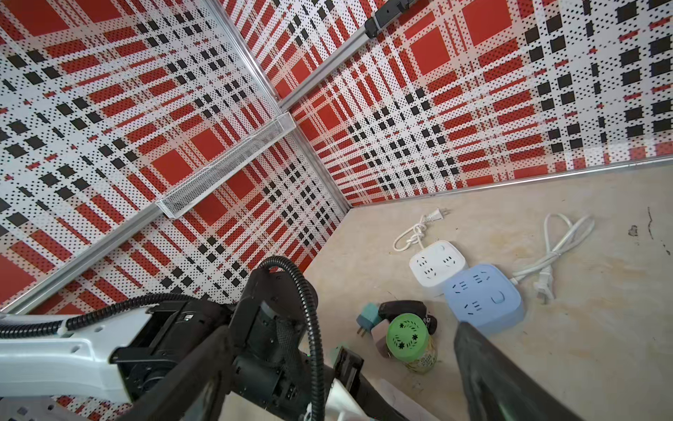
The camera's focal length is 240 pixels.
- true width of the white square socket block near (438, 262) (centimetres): 10
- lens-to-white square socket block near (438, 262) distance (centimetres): 47
